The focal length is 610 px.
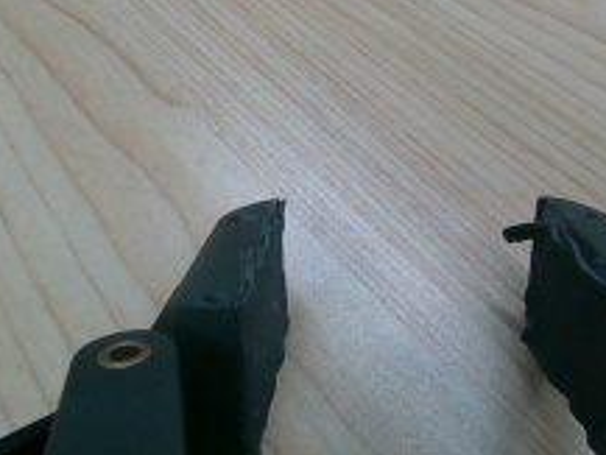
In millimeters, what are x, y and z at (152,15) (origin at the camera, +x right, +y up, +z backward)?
(-38, 54, -158)

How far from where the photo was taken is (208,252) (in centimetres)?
7.8

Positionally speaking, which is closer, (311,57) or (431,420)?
(431,420)

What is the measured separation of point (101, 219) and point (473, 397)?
0.265 ft

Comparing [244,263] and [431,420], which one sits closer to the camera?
[244,263]

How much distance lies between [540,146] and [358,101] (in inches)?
1.62

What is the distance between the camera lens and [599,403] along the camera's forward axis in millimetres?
71

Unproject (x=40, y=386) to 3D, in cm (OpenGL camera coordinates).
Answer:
(-4.6, -2.8, -11.2)

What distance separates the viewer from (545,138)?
126 millimetres

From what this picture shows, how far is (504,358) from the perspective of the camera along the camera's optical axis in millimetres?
104

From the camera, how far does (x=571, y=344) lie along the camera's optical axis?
78mm

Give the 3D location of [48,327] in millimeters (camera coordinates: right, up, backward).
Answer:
(-47, -19, -117)

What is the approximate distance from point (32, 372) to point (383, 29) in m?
0.106

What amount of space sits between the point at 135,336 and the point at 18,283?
6.7 centimetres

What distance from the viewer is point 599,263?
0.071 m

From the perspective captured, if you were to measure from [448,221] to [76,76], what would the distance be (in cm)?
9.5

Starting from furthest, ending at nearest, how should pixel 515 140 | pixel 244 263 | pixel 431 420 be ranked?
pixel 515 140 > pixel 431 420 > pixel 244 263

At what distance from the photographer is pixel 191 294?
68 mm

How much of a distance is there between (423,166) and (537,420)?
55mm

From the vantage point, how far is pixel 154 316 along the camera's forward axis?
116 mm

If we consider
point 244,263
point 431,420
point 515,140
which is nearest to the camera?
point 244,263

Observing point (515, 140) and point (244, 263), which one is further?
point (515, 140)

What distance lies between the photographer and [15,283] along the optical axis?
0.123m
